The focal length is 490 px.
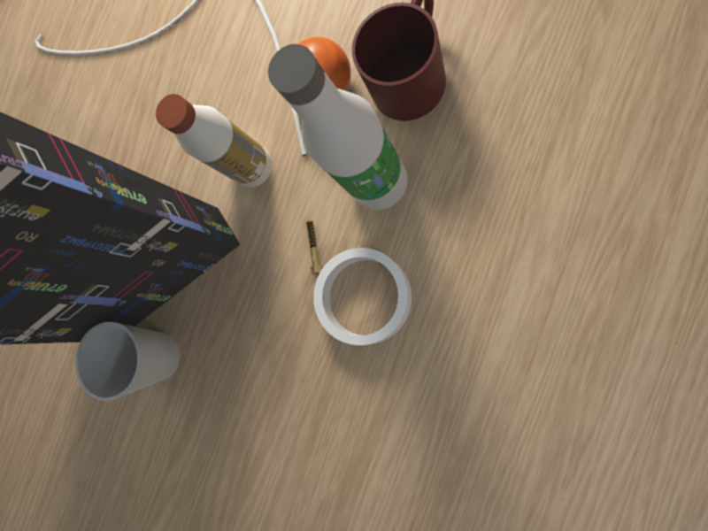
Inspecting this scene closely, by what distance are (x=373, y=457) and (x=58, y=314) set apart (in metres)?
0.322

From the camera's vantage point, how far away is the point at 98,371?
1.648ft

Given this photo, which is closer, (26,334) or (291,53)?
(291,53)

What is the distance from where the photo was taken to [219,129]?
1.445ft

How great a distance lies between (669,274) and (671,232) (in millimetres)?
37

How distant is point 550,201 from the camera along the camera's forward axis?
0.458 meters

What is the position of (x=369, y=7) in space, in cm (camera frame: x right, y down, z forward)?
(1.7, -28.1, 53.4)

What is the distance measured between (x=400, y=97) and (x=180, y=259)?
0.266 metres

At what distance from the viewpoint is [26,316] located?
420 mm

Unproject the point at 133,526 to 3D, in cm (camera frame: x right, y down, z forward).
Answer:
(-24.0, 28.4, 53.3)

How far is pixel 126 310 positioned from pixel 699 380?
1.776 ft

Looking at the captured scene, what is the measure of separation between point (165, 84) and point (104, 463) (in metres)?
0.448

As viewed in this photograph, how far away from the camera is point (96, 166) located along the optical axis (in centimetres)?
37.1

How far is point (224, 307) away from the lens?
53.7 centimetres

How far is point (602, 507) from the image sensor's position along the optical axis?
1.367ft

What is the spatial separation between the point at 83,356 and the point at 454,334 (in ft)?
1.206

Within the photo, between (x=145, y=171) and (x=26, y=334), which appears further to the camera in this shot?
(x=145, y=171)

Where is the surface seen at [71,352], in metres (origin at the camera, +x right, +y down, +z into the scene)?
(-0.337, 0.104, 0.584)

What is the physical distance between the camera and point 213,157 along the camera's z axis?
0.456 meters

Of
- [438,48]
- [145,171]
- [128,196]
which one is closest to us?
[128,196]

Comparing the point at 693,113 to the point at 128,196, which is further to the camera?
the point at 693,113

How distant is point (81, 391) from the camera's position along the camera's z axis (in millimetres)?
573

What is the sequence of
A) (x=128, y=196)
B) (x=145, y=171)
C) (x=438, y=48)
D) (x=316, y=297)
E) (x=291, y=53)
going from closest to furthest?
1. (x=291, y=53)
2. (x=128, y=196)
3. (x=438, y=48)
4. (x=316, y=297)
5. (x=145, y=171)
